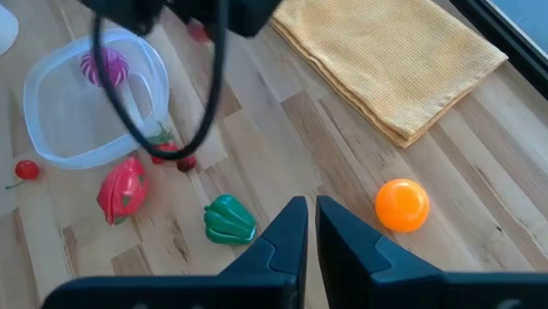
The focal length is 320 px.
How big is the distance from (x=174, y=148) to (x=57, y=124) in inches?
7.37

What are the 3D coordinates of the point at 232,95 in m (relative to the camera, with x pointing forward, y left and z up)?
(0.433, 0.056, 0.079)

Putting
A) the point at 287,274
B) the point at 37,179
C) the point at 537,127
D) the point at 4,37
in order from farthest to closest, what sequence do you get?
the point at 4,37 > the point at 37,179 > the point at 537,127 > the point at 287,274

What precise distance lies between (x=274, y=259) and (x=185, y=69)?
43.7cm

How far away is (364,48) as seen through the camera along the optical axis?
17.01 inches

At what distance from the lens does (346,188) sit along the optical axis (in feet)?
1.221

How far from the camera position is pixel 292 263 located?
0.062 m

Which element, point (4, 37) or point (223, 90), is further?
point (4, 37)

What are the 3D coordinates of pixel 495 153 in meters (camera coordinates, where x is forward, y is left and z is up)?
(0.367, -0.261, 0.001)

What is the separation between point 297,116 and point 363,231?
1.123 feet

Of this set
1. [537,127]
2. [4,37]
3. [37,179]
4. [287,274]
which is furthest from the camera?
[4,37]

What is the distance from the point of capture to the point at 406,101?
1.299 ft

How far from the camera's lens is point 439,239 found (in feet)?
1.120

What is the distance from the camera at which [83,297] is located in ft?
0.119

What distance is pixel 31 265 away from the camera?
1.257 ft

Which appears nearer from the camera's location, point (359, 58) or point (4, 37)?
point (359, 58)

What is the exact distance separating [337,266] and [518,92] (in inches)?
17.28

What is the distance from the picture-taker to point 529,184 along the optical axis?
13.78 inches

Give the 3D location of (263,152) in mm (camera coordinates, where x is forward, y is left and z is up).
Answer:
(399, 13, 2)

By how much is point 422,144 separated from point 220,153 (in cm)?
24.8

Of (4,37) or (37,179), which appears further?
(4,37)

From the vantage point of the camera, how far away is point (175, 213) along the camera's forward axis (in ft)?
1.261

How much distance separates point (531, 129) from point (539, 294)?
0.439 metres
